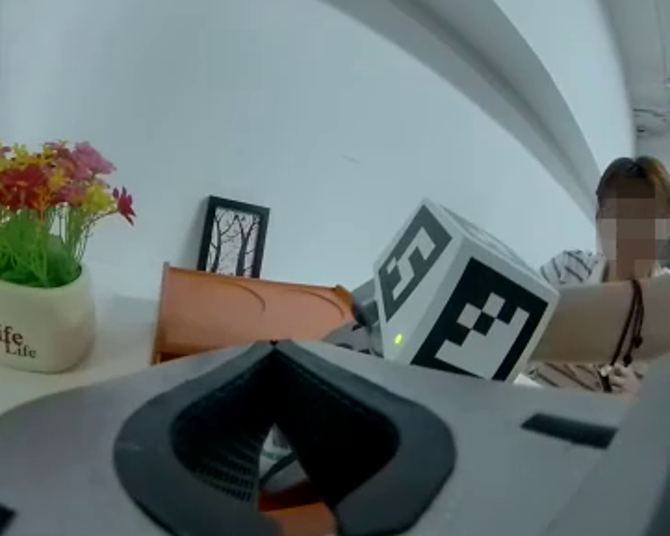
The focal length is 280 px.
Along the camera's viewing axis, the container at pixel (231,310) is 0.268m out.
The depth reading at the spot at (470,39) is 0.620m.
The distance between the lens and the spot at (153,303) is 0.334m.
